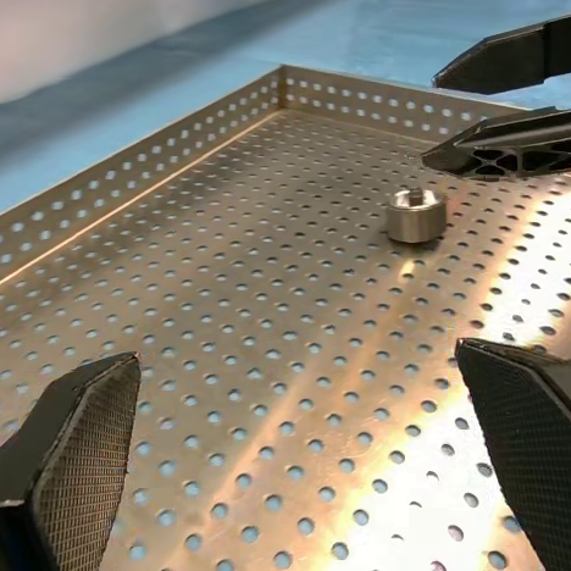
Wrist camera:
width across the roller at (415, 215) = 3 cm
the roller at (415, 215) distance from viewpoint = 28 cm
